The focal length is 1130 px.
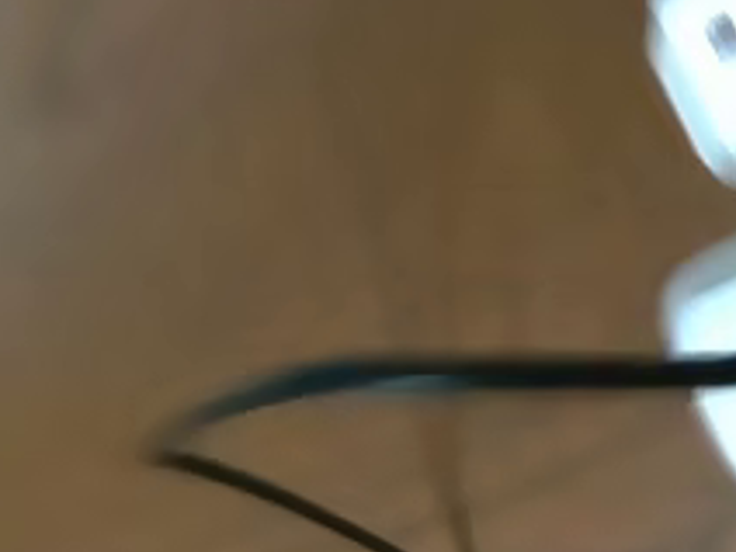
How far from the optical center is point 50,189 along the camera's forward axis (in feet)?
1.491

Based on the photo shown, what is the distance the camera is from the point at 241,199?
38.0cm

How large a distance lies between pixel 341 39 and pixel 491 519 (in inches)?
5.83

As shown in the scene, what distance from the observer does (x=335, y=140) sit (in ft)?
1.134

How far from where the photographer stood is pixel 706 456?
278 mm

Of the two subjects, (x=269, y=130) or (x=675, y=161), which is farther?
(x=269, y=130)

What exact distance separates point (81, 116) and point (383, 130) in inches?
5.85

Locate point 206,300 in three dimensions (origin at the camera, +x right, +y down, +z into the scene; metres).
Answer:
(-0.055, 0.009, 0.403)

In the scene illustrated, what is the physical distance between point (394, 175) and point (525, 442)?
86 mm

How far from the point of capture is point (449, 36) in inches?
12.19

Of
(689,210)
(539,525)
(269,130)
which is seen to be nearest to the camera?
(689,210)

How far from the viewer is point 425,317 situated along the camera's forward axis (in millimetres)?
335

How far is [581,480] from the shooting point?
30.6 cm

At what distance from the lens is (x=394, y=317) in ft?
1.125

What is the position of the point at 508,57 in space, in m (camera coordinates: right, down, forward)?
(0.038, -0.057, 0.298)

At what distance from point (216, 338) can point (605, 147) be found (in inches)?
6.80

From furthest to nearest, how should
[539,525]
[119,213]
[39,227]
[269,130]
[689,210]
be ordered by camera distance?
1. [39,227]
2. [119,213]
3. [269,130]
4. [539,525]
5. [689,210]

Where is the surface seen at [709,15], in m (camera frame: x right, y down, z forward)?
(0.070, -0.053, 0.228)

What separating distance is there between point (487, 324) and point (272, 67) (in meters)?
0.108

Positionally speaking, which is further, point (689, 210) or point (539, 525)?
point (539, 525)

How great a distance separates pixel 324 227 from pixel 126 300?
0.113 metres

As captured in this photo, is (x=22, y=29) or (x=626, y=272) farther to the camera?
(x=22, y=29)

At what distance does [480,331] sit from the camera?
0.321m
